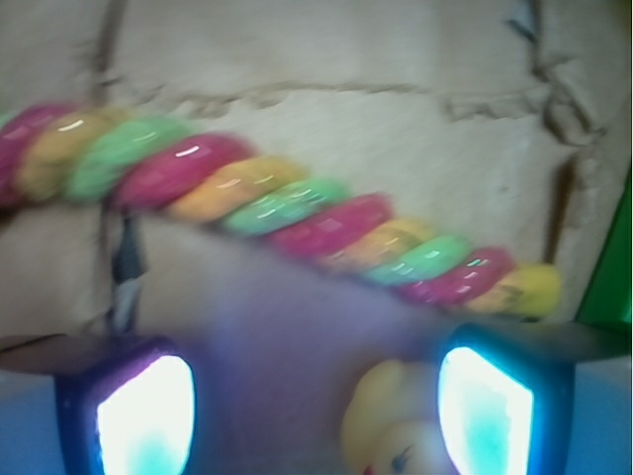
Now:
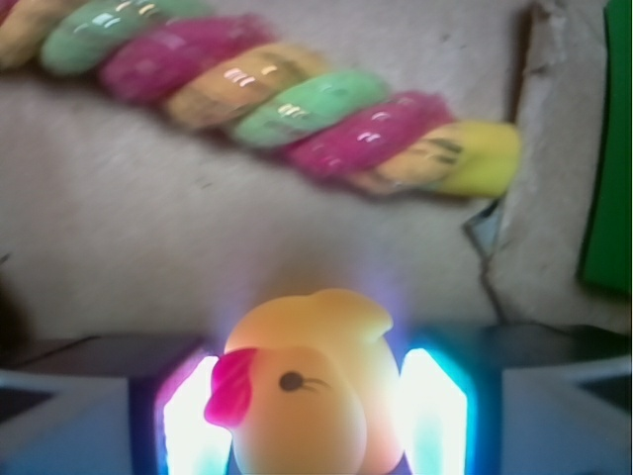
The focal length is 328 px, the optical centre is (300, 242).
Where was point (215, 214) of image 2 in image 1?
[328, 320]
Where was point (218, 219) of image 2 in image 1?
[330, 324]
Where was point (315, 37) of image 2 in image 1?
[408, 188]
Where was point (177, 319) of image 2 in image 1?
[293, 399]
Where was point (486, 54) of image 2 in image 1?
[533, 202]
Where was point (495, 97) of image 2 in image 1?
[538, 234]
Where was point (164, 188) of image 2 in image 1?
[290, 300]
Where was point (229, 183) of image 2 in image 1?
[340, 298]
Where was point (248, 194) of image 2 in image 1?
[354, 306]
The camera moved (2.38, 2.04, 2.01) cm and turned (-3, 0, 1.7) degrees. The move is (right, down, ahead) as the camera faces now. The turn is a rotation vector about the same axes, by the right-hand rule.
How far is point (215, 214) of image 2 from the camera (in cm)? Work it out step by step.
In image 1: (328, 320)
Lens distortion: small
Without the rotation = (328, 320) rotated by (3, 0, -1.7) degrees = (330, 301)
Shift in x = 330 - 215 = 115 px
Pixels from centre = 330 - 300 = 30 px
Depth = (focal length * move right - pixels from centre * move ahead) / shift = (328 * 2.38 - 30 * 2.01) / 115 = (780.64 - 60.3) / 115 = 720.34 / 115 = 6.3 cm
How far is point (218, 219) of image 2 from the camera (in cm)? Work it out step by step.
In image 1: (330, 324)
Lens distortion: small
Without the rotation = (330, 324) rotated by (3, 0, -1.7) degrees = (332, 305)
Shift in x = 332 - 218 = 114 px
Pixels from centre = 332 - 300 = 32 px
Depth = (focal length * move right - pixels from centre * move ahead) / shift = (328 * 2.38 - 32 * 2.01) / 114 = (780.64 - 64.32) / 114 = 716.32 / 114 = 6.3 cm
